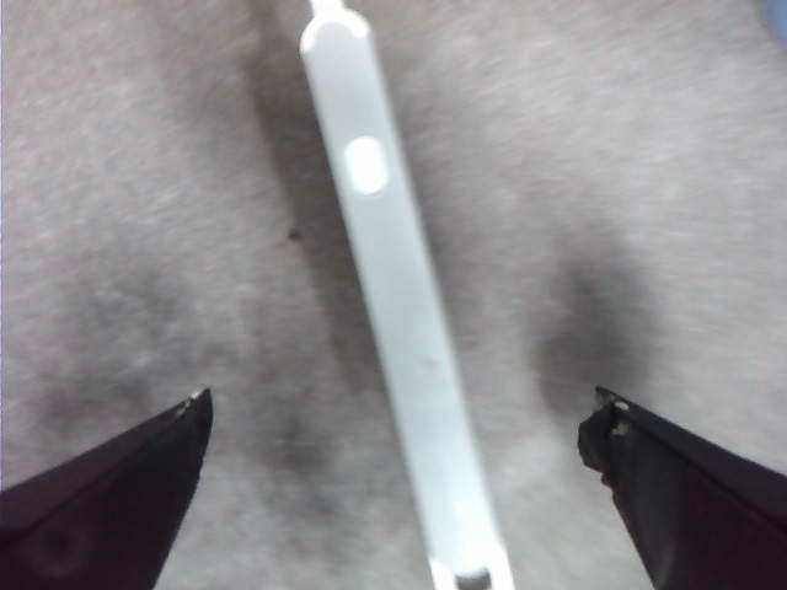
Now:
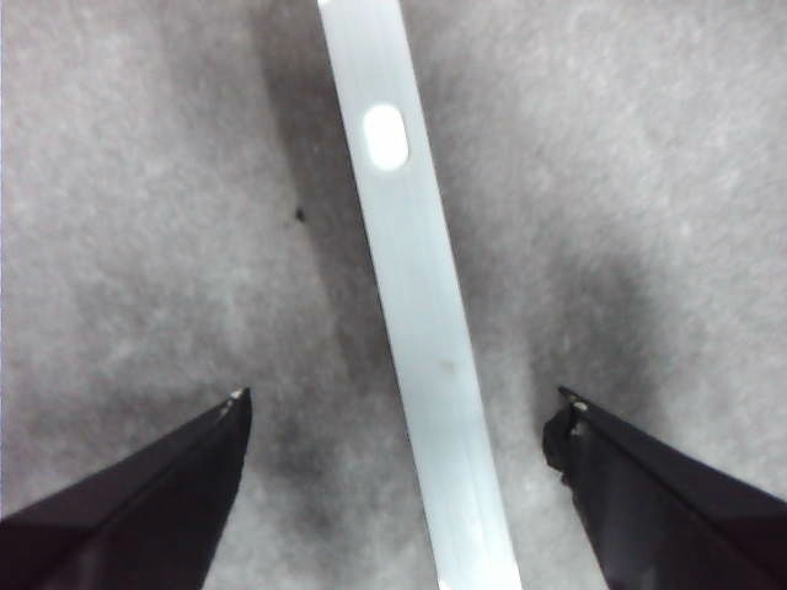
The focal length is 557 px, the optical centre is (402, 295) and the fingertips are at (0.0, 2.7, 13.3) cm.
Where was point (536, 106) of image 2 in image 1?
[496, 132]
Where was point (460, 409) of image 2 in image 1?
[443, 401]
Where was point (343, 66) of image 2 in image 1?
[325, 104]
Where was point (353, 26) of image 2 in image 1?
[334, 72]
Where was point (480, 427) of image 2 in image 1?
[463, 414]
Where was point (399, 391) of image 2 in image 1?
[385, 387]
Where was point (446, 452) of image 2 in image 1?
[433, 438]
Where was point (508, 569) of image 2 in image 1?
[490, 540]
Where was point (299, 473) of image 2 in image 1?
[302, 466]
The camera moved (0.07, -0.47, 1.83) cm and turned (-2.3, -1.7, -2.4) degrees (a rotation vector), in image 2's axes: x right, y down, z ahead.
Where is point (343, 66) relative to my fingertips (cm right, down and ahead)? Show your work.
Same point in image 1: (325, 104)
Lens distortion: small, but the point shifts too little to triangulate reliably
Depth by eye ≈ 12.5 cm
Right of the camera = (x − centre x) × depth / focal length = (343 − 402) × 12.5 / 557 = -1.3 cm
Down from the camera = (y − centre y) × depth / focal length = (66 − 295) × 12.5 / 557 = -5.1 cm
From the fingertips = (right, down, depth) − fingertips = (-1.3, -5.1, 12.5) − (0.0, 2.7, 13.3) = (-1.3, -7.8, -0.8) cm
Would the fingertips close on that exact spot? no
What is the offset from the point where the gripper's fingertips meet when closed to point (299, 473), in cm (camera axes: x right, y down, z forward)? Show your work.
Same point in image 1: (302, 466)
Lens distortion: small
Corrected for the turn = (302, 466) rotated by (2.3, 1.7, 2.4) degrees = (314, 437)
Parallax in y = 437 − 473 = -36 px
Pixels from centre = 437 − 295 = 142 px
Depth = (focal length × move down − pixels from centre × move ahead) / parallax = (557 × (-0.47) − 142 × 1.83) / (-36) = (-261.79 − 259.86) / (-36) = -521.65 / (-36) = 14.5 cm
Right of the camera = (x − centre x) × depth / focal length = (299 − 402) × 14.5 / 557 = -2.7 cm
Down from the camera = (y − centre y) × depth / focal length = (473 − 295) × 14.5 / 557 = 4.6 cm
From the fingertips = (right, down, depth) − fingertips = (-2.7, 4.6, 14.5) − (0.0, 2.7, 13.3) = (-2.7, 1.9, 1.2) cm
Would the fingertips close on that exact spot? no
